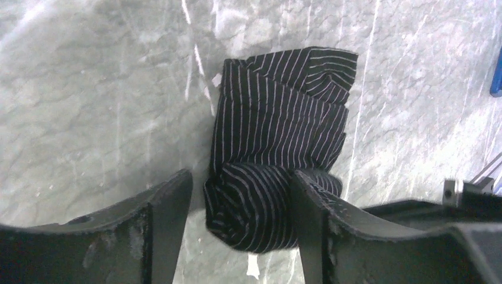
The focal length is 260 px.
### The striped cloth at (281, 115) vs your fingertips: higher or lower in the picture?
In the picture, the striped cloth at (281, 115) appears higher than the fingertips.

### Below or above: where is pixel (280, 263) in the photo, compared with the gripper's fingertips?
In the photo, pixel (280, 263) is below the gripper's fingertips.

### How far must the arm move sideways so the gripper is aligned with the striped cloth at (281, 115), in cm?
About 2.5 cm to the right.

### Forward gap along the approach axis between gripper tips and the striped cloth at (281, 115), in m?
0.033 m.

